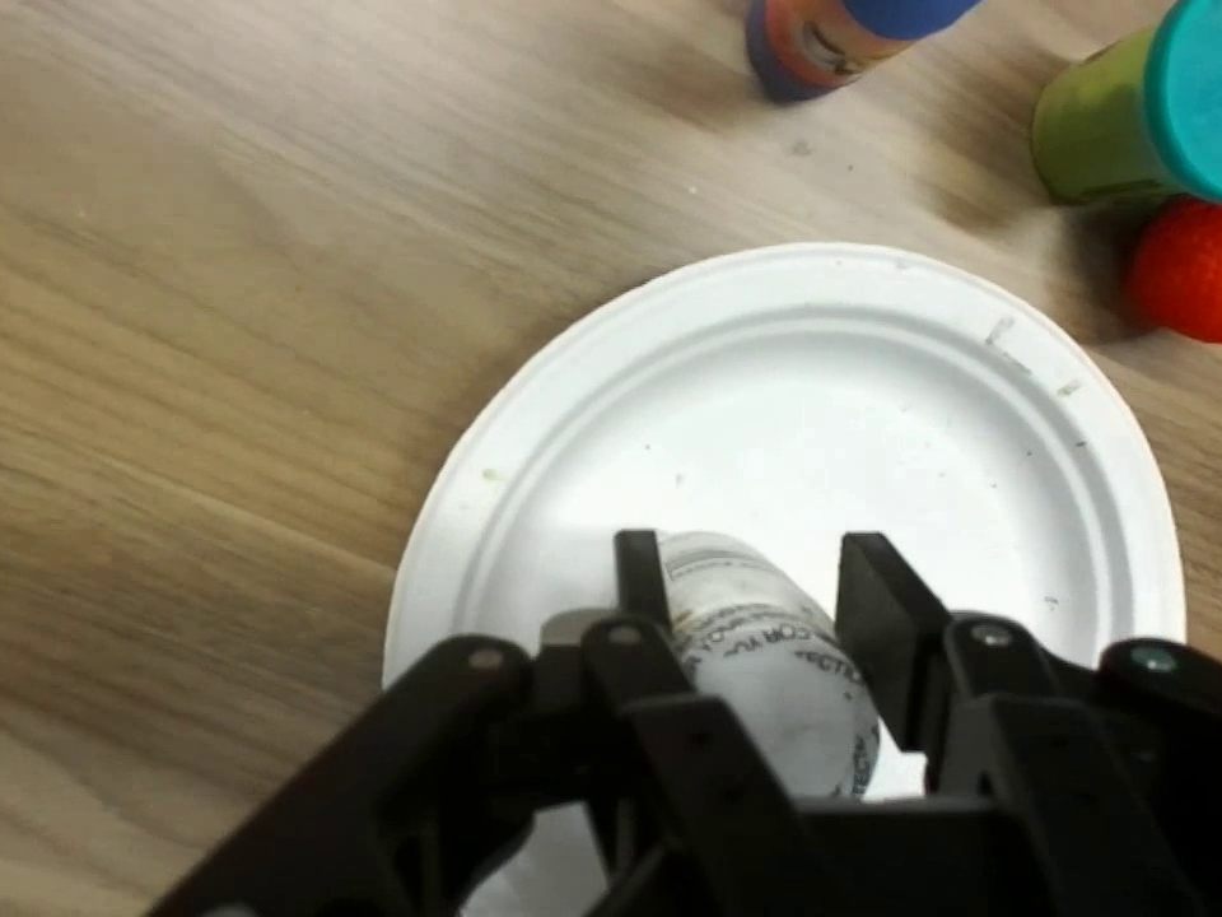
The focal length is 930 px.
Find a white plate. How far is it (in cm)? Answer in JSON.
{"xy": [900, 459], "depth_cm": 25.8}
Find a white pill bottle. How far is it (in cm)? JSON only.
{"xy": [791, 712], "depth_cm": 15.7}
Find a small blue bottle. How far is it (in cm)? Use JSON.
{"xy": [814, 46], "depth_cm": 20.8}
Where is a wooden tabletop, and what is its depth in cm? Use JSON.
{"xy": [85, 320], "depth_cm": 22.0}
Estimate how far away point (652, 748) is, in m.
0.09
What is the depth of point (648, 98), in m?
0.23
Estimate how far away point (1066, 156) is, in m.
0.24
